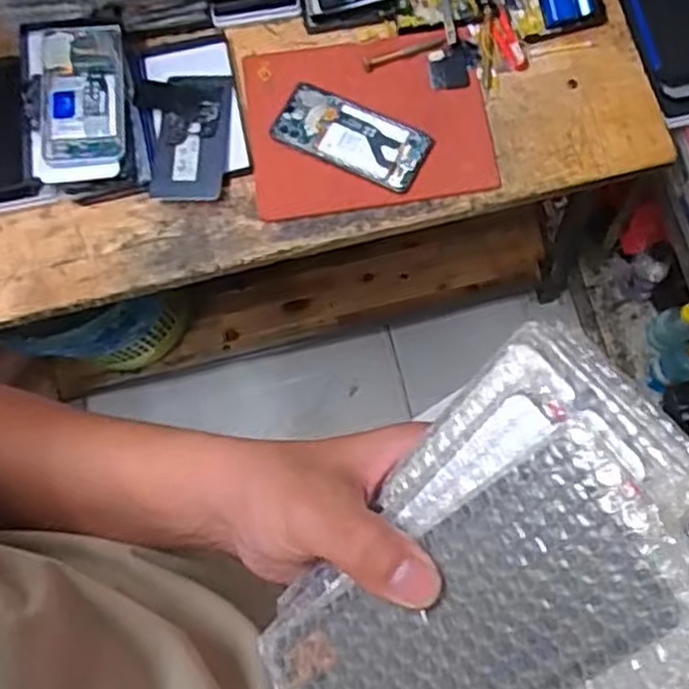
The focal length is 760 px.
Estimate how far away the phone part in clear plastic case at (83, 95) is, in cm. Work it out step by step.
Edges: (73, 26), (84, 184)
Real size parallel to the image plane ~ 15.8 cm
Size in pixels = sqrt((84 - 73)**2 + (184 - 26)**2) = 158 px
Distance from the camera = focal length * real size / size in pixels = 760 * 15.8 / 158 = 76.0 cm
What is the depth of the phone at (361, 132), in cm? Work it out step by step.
Edges: (282, 107), (422, 167)
Real size parallel to the image plane ~ 15.7 cm
Size in pixels = sqrt((422 - 282)**2 + (167 - 107)**2) = 152 px
Distance from the camera = focal length * real size / size in pixels = 760 * 15.7 / 152 = 78.5 cm
